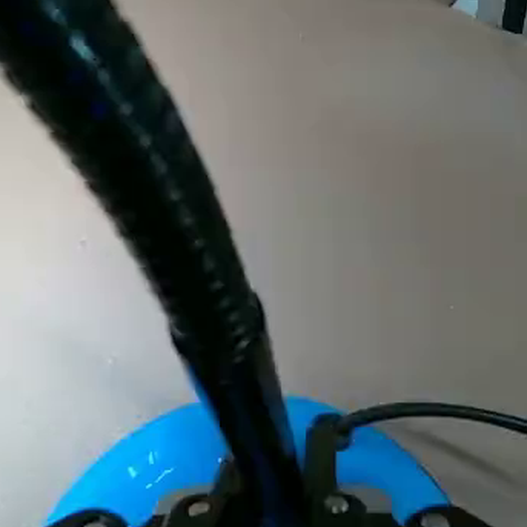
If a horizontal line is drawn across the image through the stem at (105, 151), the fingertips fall below it.
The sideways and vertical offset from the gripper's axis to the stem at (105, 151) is 1.0 centimetres left and 7.4 centimetres up.
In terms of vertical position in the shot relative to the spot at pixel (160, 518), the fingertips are further up.
